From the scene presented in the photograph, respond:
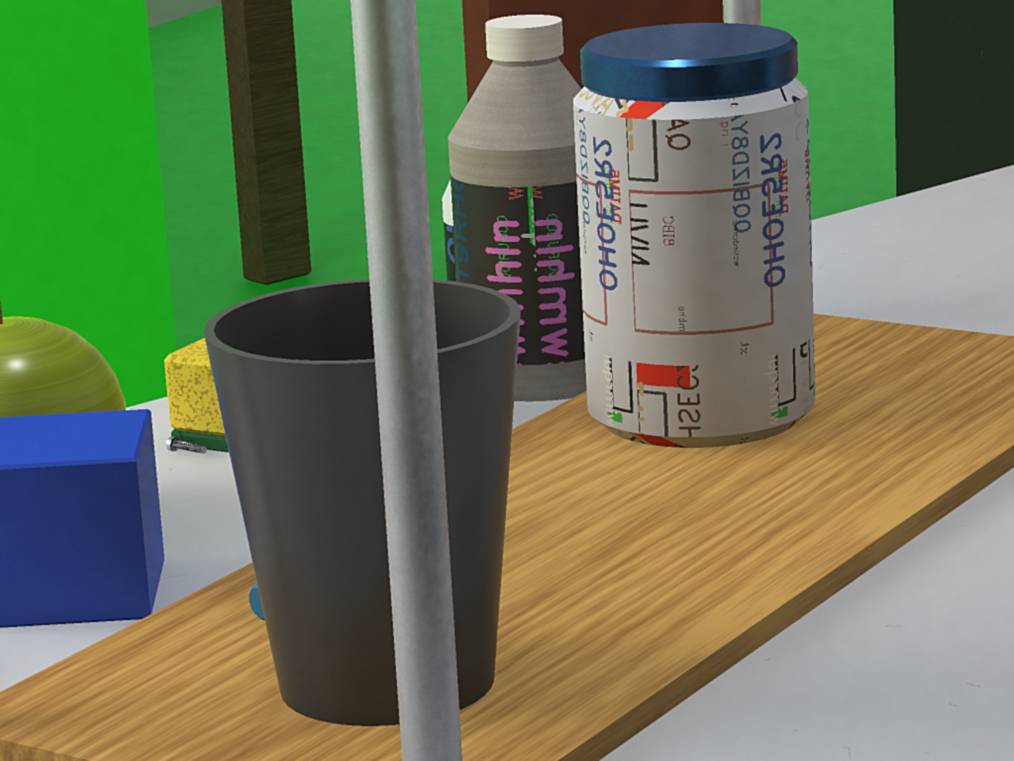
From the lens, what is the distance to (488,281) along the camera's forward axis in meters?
1.164

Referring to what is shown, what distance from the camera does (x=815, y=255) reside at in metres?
1.371

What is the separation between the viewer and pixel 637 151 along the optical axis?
41.13 inches

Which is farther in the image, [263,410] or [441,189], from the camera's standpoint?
[441,189]

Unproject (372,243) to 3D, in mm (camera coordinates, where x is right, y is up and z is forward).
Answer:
(-33, 33, 719)

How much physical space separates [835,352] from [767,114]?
0.169 meters

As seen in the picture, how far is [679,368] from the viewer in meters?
1.062

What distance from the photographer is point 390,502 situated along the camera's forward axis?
738mm

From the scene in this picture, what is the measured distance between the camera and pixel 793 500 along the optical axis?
1015 millimetres

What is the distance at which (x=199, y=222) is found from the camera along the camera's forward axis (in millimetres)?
4255

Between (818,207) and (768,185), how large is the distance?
311.5 cm

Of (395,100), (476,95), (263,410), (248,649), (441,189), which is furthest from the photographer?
(441,189)

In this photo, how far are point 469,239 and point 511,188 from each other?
0.030 meters

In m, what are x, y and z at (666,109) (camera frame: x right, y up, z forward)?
(0.056, 0.095, 1.039)

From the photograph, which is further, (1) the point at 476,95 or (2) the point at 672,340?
(1) the point at 476,95

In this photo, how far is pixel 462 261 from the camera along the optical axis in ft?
3.850

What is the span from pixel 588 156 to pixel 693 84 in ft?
0.167
